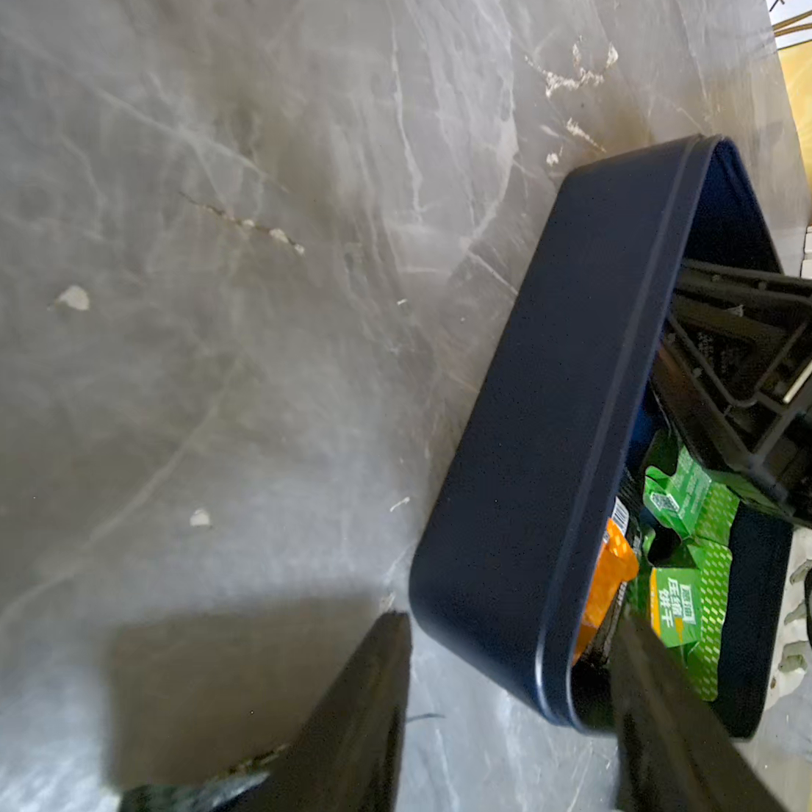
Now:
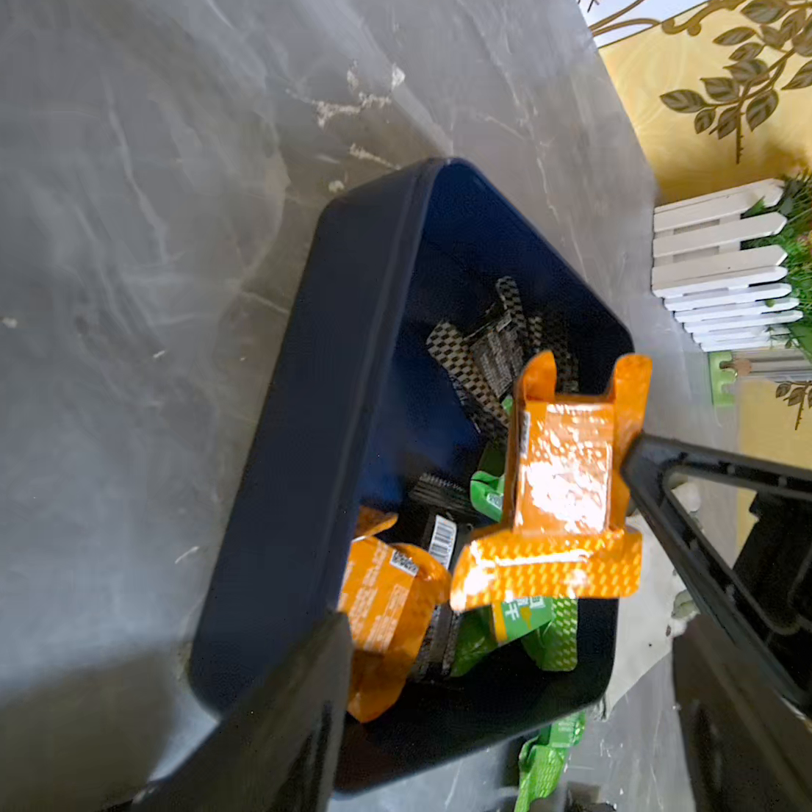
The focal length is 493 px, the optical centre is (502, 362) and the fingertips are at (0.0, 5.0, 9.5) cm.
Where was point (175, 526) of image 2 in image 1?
[395, 474]
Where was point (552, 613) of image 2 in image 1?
[699, 634]
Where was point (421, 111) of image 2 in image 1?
[626, 94]
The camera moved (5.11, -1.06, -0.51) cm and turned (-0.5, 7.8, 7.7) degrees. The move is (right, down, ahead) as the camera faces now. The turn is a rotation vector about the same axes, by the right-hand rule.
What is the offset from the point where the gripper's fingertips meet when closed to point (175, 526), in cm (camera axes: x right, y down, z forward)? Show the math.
In image 1: (395, 474)
Lens distortion: small
Corrected for the turn = (395, 474) rotated by (0.5, -7.8, -7.7) degrees = (339, 492)
Shift in x = 339 - 175 = 164 px
Pixels from centre = 339 - 502 = -163 px
Depth = (focal length × move right - pixels from centre × move ahead) / shift = (493 × 5.11 - (-163) × (-0.51)) / 164 = (2519.23 - 83.13) / 164 = 2436.1 / 164 = 14.9 cm
Right of the camera ≈ -9.9 cm
Down from the camera ≈ 4.7 cm
Offset = (right, down, depth) - fingertips = (-9.9, 4.7, 14.9) - (0.0, 5.0, 9.5) = (-9.9, -0.3, 5.4) cm
Between the fingers? no
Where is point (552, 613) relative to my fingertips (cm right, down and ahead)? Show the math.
In image 1: (699, 634)
Lens distortion: small
Corrected for the turn = (699, 634) rotated by (0.5, -7.8, -7.7) degrees = (656, 593)
Shift in x = 656 - 552 = 104 px
Pixels from centre = 656 - 502 = 154 px
Depth = (focal length × move right - pixels from centre × move ahead) / shift = (493 × 5.11 - 154 × (-0.51)) / 104 = (2519.23 - (-78.54)) / 104 = 2597.77 / 104 = 25.0 cm
Right of the camera ≈ 2.5 cm
Down from the camera ≈ 11.9 cm
Offset = (right, down, depth) - fingertips = (2.5, 11.9, 25.0) - (0.0, 5.0, 9.5) = (2.5, 6.9, 15.5) cm
Between the fingers? no
